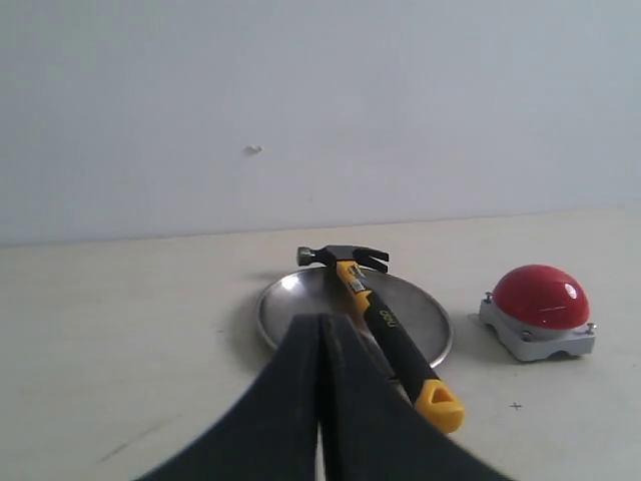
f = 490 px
Relative to the camera, the point at (149, 239) sits at a depth of 67.7 cm.
The straight-line distance between the point at (439, 384) and the point at (323, 68) is 43.9 cm.
The estimated distance from the point at (53, 439) to the point at (608, 248) is 76.4 cm.
